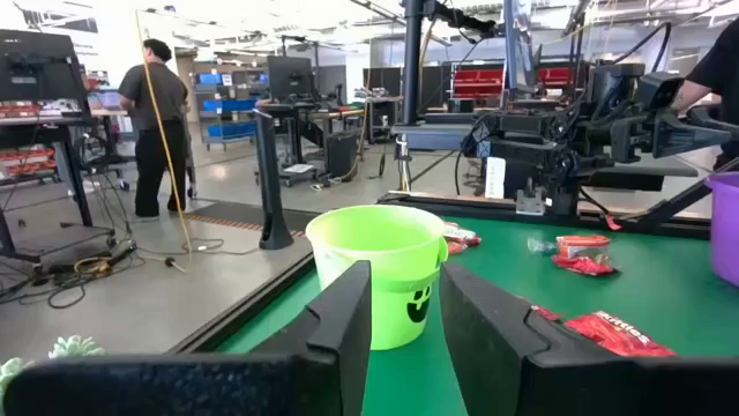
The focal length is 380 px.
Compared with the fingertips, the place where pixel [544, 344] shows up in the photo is lower.
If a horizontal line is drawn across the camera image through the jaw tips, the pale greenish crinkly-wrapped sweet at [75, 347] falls below it.
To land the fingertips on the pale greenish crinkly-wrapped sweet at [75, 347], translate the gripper 16 centimetres left, 7 centimetres down and 5 centimetres forward.
